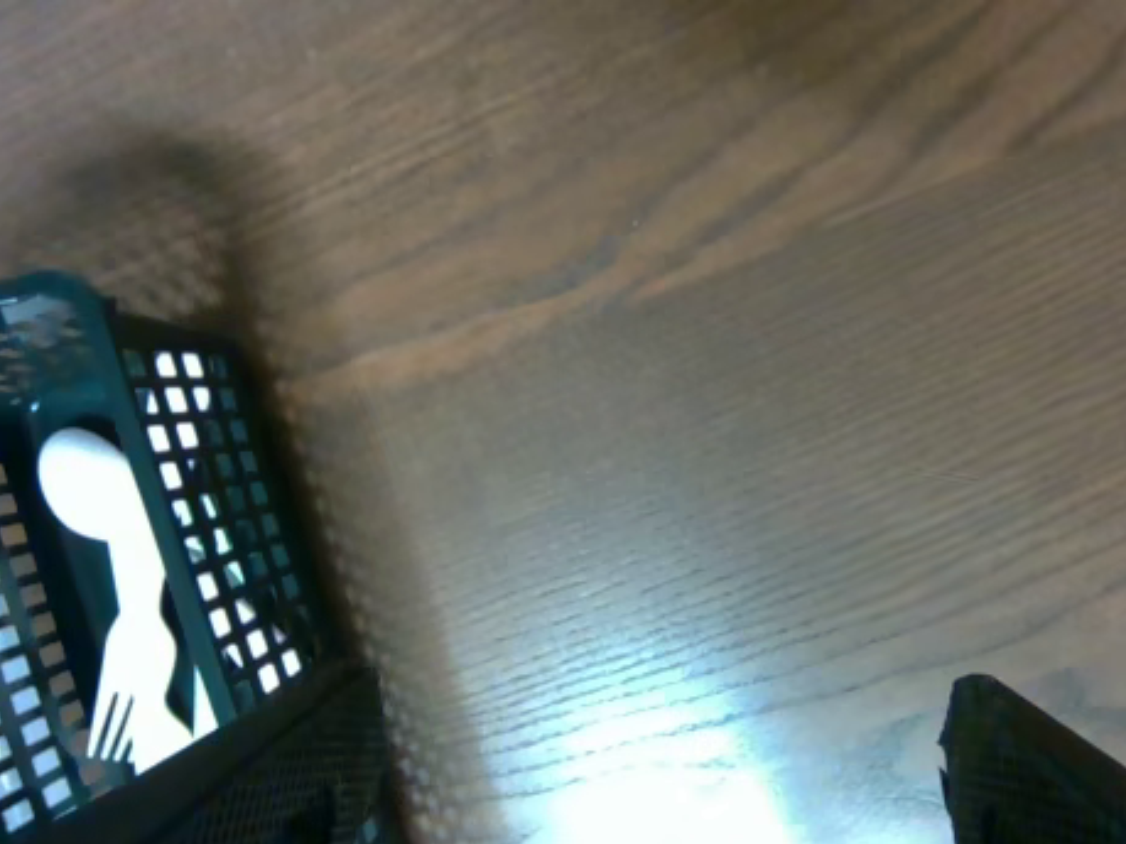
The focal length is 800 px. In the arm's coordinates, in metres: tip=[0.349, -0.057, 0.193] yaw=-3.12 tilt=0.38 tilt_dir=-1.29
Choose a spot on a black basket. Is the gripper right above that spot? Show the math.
Black basket: at (18, 359)
Going straight down, the gripper lands at: (718, 500)
Offset right in the image: about -0.244 m
Offset up in the image: about 0.051 m
Image right, in the arm's axes = (cos(yaw), sin(yaw)) = (cos(-3.12), sin(-3.12)) = (-1.000, -0.022)
Image up, in the arm's axes = (-sin(yaw), cos(yaw)) = (0.022, -1.000)
Move = offset right * image right + offset up * image up = -0.244 * (-1.000, -0.022) + 0.051 * (0.022, -1.000) = (0.245, -0.046) m
Target = tip + move = (0.349, -0.057) + (0.245, -0.046) = (0.594, -0.103) m
Length of the move = sqrt(0.245^2 + (-0.046)^2) = 0.249 m
Lined up (within 0.02 m)? 0.249 >= 0.02, so no
